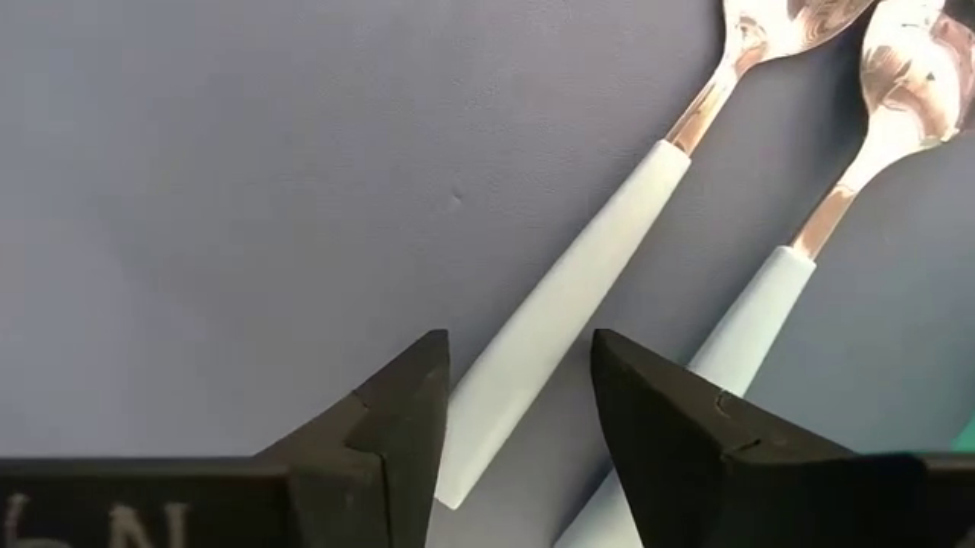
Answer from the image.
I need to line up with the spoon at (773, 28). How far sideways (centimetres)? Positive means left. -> -4.8
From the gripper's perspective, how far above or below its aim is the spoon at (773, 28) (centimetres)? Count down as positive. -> -6.7
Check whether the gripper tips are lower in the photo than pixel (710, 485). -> no
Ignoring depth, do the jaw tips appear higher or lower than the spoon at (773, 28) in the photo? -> lower
